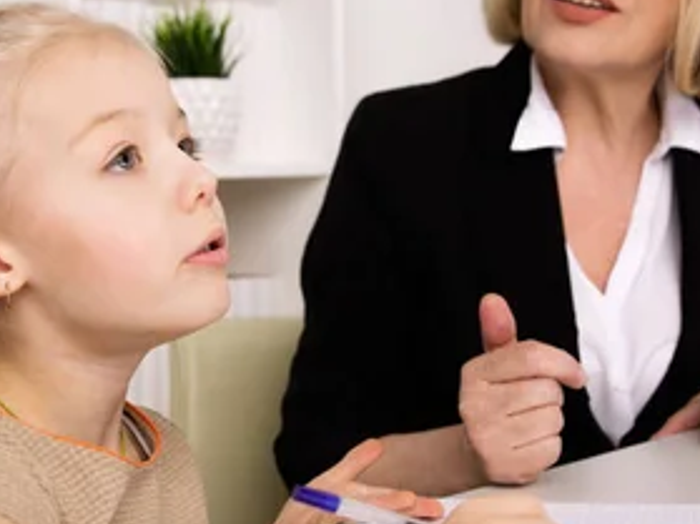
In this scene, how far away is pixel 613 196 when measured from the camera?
1627mm

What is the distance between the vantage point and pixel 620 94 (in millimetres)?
1670

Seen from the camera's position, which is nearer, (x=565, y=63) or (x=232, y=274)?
(x=565, y=63)

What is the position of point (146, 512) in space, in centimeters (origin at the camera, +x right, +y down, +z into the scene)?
(-15, 19, 95)

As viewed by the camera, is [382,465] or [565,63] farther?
[565,63]

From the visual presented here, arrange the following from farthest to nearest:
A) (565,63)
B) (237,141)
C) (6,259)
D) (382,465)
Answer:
(237,141) → (565,63) → (382,465) → (6,259)

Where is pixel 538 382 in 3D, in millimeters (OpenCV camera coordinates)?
(162, 104, 1132)

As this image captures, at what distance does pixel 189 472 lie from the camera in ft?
3.48

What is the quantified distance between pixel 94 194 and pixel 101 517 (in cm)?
23

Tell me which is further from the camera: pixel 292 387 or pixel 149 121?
pixel 292 387

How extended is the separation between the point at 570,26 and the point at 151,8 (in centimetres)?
89

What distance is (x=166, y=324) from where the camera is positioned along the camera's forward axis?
3.01 feet

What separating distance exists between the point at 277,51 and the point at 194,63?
30cm

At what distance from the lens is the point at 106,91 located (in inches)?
36.9

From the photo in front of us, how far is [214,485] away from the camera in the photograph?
4.58 ft

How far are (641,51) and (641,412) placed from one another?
1.43 feet

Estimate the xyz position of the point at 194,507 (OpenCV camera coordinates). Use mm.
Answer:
(-126, 200, 1041)

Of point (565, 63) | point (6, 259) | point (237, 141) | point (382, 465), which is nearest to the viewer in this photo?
point (6, 259)

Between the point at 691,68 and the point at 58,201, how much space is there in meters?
0.98

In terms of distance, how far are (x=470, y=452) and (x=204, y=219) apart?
17.5 inches

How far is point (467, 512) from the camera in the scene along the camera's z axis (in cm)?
65

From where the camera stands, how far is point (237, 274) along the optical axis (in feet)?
8.32

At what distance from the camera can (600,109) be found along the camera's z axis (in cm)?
167
